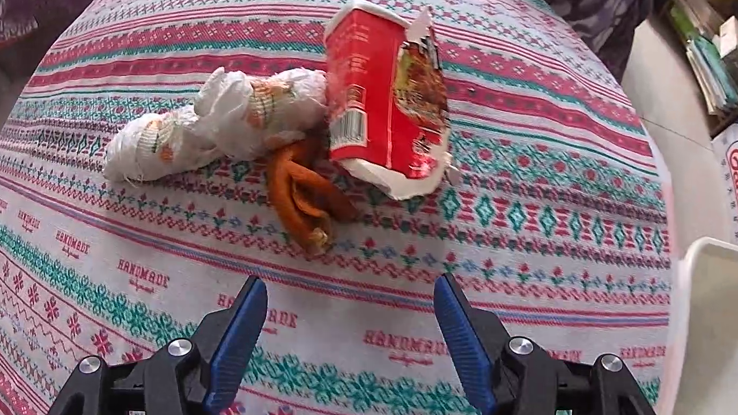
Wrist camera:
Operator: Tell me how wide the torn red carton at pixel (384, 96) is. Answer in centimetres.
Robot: 5.3
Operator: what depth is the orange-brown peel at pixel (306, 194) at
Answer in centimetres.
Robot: 13.9
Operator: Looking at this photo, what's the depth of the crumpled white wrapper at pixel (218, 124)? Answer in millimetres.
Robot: 136
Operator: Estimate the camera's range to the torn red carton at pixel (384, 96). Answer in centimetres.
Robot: 13.3
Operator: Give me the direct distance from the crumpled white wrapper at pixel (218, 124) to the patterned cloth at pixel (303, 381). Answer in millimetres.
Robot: 119
